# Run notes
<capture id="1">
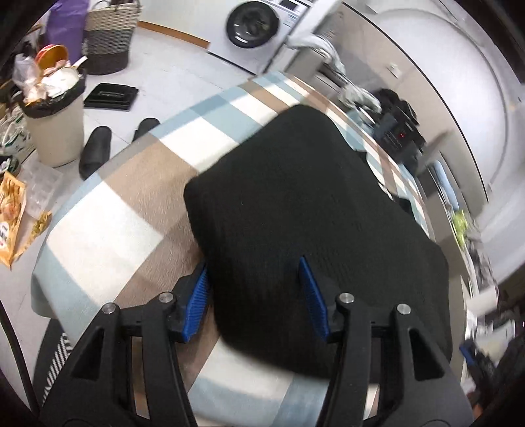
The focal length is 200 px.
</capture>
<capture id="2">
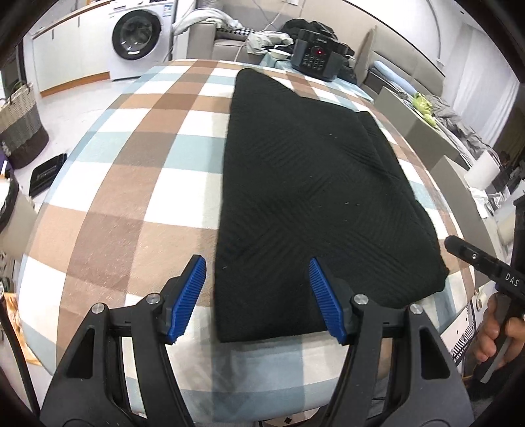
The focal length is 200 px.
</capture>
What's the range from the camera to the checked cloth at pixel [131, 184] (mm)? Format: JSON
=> {"result_mm": 186}
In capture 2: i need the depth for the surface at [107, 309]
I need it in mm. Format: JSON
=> {"result_mm": 63}
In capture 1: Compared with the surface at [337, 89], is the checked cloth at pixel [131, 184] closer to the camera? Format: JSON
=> {"result": true}
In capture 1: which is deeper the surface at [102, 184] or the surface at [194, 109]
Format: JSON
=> {"result": "surface at [194, 109]"}
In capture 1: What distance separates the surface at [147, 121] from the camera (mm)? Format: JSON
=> {"result_mm": 831}
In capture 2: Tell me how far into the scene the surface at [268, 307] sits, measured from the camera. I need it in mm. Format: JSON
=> {"result_mm": 131}
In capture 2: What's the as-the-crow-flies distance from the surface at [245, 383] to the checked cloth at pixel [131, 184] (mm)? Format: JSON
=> {"result_mm": 211}
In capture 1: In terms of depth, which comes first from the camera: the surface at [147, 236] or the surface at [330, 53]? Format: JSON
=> {"result": "surface at [147, 236]"}
